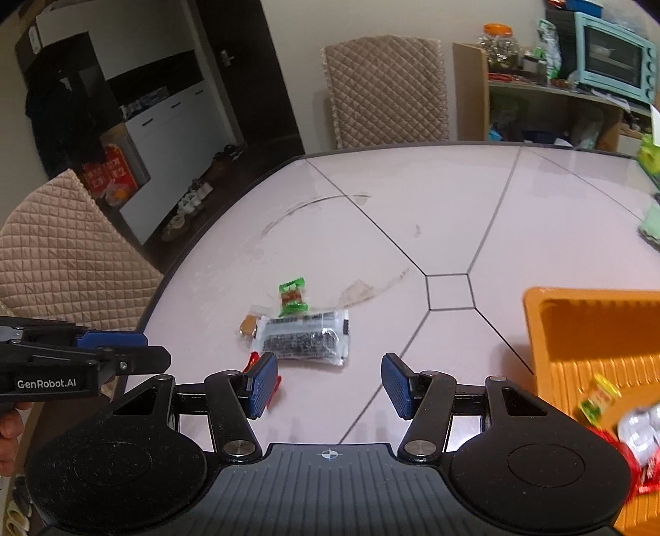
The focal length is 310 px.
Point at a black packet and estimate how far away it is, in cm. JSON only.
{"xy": [305, 338], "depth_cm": 26.1}
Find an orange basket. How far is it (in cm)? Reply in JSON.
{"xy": [578, 330], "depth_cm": 18.5}
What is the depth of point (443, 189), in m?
0.415
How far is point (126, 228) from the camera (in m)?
1.711
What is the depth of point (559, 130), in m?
0.997
